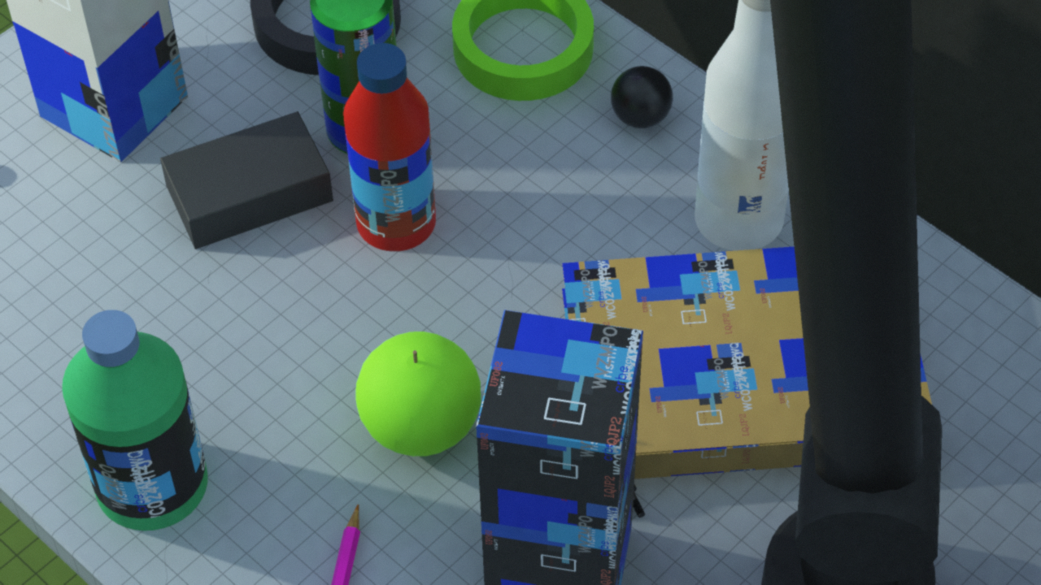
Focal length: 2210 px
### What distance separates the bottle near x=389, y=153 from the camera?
1.38 metres

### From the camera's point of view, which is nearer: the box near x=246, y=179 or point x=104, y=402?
Point x=104, y=402

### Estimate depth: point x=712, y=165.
1.41 metres

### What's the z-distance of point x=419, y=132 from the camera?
1.38 metres

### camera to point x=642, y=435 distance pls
1.35 metres

